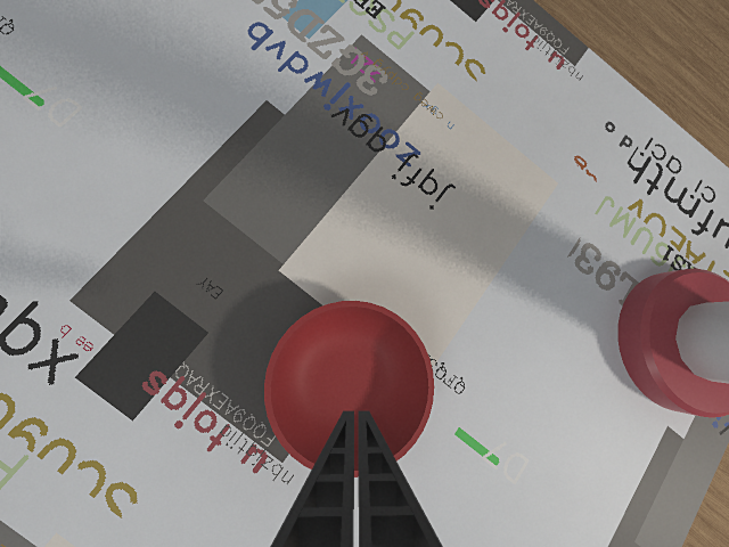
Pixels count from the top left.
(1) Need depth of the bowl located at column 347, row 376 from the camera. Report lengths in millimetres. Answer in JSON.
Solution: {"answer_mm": 212}
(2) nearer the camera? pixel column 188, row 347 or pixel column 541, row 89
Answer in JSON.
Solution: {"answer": "pixel column 188, row 347"}
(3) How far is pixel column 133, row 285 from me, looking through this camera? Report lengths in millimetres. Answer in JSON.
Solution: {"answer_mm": 204}
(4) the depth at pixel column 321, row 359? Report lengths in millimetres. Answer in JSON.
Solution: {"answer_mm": 211}
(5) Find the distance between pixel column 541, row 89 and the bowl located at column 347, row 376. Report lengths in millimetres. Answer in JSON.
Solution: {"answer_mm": 230}
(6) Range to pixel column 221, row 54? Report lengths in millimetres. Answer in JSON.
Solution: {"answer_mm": 231}
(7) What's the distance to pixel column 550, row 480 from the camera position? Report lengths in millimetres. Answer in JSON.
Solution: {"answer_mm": 227}
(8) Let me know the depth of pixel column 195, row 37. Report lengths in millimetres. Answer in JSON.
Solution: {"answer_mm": 230}
